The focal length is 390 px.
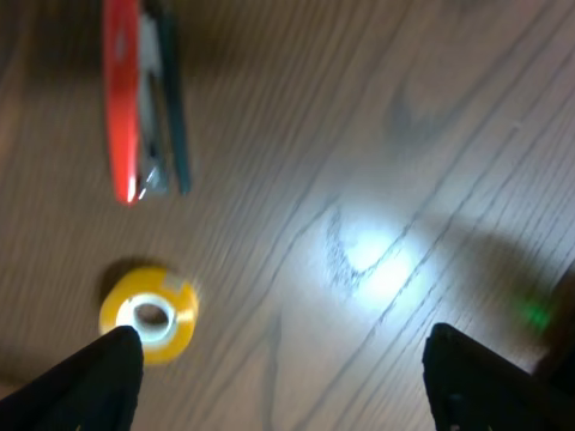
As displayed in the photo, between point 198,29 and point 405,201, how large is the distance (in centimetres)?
15.4

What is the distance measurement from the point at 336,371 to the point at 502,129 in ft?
0.62

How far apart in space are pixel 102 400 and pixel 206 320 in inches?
6.89

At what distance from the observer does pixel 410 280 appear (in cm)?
25.6

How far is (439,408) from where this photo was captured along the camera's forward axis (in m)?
0.09

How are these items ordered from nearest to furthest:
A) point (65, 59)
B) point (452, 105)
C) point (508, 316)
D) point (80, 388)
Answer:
point (80, 388) → point (65, 59) → point (452, 105) → point (508, 316)

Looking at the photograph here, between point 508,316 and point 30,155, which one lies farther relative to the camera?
point 508,316

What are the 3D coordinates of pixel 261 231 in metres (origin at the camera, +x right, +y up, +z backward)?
(-0.016, -0.010, -0.237)

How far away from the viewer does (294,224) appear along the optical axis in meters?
0.24

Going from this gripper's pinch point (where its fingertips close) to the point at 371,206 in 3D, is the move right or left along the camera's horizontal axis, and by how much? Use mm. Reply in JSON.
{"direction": "right", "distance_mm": 54}

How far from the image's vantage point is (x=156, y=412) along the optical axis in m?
0.27

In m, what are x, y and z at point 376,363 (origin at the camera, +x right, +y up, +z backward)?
(0.062, -0.103, -0.273)

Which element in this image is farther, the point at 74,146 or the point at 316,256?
the point at 316,256

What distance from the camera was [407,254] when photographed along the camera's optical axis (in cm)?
25.0

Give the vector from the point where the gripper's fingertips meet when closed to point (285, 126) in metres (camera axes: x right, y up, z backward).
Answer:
(0.001, 0.085, -0.125)

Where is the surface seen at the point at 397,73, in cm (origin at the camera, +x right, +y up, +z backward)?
(6.1, 7.9, -21.7)

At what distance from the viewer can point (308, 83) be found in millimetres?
214

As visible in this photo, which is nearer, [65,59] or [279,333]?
[65,59]

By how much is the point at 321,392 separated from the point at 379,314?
71 mm

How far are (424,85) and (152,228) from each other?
178 mm

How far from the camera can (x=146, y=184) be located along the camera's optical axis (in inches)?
8.45

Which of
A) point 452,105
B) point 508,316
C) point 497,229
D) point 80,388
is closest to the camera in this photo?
point 80,388

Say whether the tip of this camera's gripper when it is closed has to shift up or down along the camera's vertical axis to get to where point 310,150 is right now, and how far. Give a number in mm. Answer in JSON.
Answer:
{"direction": "up", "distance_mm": 72}

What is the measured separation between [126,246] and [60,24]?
0.407ft

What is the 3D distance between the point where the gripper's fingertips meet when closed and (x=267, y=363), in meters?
0.18

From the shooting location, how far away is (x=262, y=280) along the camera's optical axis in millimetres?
247

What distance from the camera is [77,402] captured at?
2.75 inches
